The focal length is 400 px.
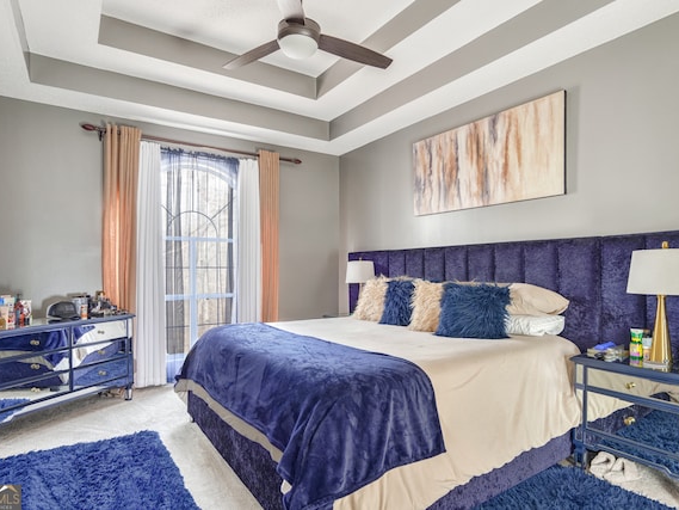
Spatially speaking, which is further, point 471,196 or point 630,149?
point 471,196

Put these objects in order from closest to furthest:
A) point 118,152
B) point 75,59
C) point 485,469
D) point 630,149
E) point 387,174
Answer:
point 485,469 < point 630,149 < point 75,59 < point 118,152 < point 387,174

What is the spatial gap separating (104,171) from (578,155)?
4.05m

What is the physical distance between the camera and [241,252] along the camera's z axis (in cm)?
449

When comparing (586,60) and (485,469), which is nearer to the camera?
(485,469)

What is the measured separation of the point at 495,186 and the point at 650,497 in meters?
2.24

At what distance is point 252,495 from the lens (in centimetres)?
208

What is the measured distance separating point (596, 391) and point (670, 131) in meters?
1.59

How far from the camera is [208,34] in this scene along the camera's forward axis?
127 inches

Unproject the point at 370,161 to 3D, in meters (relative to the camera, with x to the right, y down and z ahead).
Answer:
(0.37, -1.12, 4.82)

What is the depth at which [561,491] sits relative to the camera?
2.14 metres

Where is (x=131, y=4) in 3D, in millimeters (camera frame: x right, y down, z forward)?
(-1511, -1823, 2843)

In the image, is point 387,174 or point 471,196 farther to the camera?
point 387,174

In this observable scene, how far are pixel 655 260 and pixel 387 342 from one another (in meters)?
1.51

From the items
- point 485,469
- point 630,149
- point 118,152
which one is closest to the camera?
point 485,469

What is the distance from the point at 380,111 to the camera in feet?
12.9

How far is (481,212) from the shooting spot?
139 inches

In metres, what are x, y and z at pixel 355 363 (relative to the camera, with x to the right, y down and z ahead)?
(0.07, 0.52, 1.92)

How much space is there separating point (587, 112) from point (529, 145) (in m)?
0.42

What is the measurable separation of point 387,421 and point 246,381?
2.85 feet

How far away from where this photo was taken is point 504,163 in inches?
130

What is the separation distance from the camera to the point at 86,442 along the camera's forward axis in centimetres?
267

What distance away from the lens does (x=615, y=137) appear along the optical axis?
8.72ft
